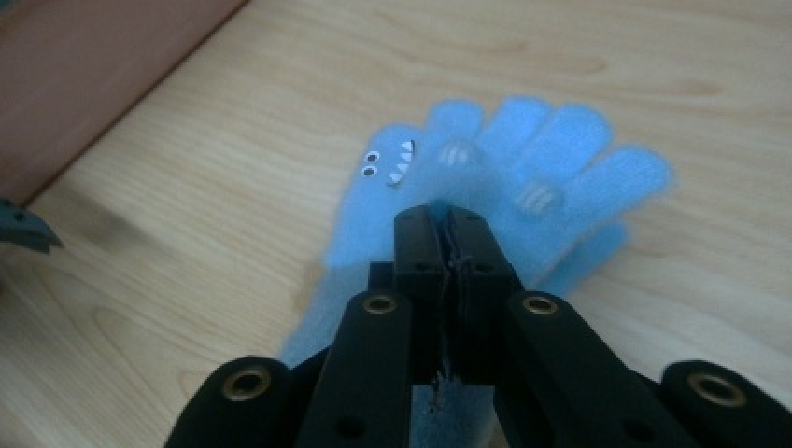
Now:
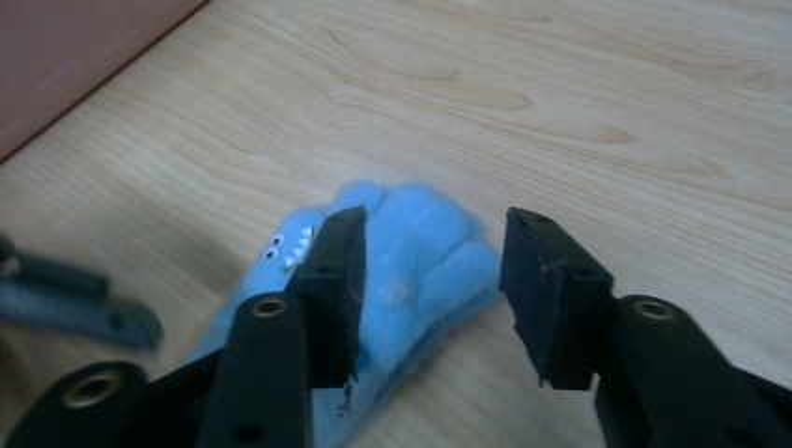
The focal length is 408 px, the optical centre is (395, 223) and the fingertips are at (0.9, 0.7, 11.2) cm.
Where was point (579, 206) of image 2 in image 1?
[679, 154]
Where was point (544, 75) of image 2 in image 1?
[615, 38]
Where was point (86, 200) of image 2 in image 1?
[164, 195]
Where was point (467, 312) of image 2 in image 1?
[599, 255]
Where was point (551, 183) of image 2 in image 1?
[645, 136]
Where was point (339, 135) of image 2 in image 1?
[417, 109]
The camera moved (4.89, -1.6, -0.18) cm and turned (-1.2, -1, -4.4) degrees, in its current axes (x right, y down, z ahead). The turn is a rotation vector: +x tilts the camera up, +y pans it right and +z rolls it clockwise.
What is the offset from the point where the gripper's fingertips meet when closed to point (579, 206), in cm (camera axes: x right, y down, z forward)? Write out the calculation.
Same point in image 1: (679, 154)
Lens distortion: small
Corrected for the turn = (679, 154) rotated by (1.2, 1, 4.4) degrees = (696, 167)
Parallax in x = 696 - 579 = 117 px
Pixels from centre = 696 - 395 = 301 px
Depth = (focal length * move right - pixels from centre * move ahead) / parallax = (408 * 4.89 - 301 * (-0.18)) / 117 = (1995.12 - (-54.18)) / 117 = 2049.3 / 117 = 17.5 cm
Right of the camera = (x - centre x) * depth / focal length = (579 - 395) * 17.5 / 408 = 7.9 cm
Down from the camera = (y - centre y) * depth / focal length = (206 - 223) * 17.5 / 408 = -0.7 cm
Offset = (right, down, depth) - fingertips = (7.9, -0.7, 17.5) - (0.9, 0.7, 11.2) = (7.0, -1.4, 6.3) cm
Between the fingers? no
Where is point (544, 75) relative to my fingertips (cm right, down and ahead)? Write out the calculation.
Same point in image 1: (615, 38)
Lens distortion: small
Corrected for the turn = (615, 38) rotated by (1.2, 1, 4.4) degrees = (641, 44)
Parallax in x = 641 - 544 = 97 px
Pixels from centre = 641 - 395 = 246 px
Depth = (focal length * move right - pixels from centre * move ahead) / parallax = (408 * 4.89 - 246 * (-0.18)) / 97 = (1995.12 - (-44.28)) / 97 = 2039.4 / 97 = 21.0 cm
Right of the camera = (x - centre x) * depth / focal length = (544 - 395) * 21.0 / 408 = 7.7 cm
Down from the camera = (y - centre y) * depth / focal length = (75 - 223) * 21.0 / 408 = -7.6 cm
Offset = (right, down, depth) - fingertips = (7.7, -7.6, 21.0) - (0.9, 0.7, 11.2) = (6.8, -8.3, 9.8) cm
Between the fingers? no
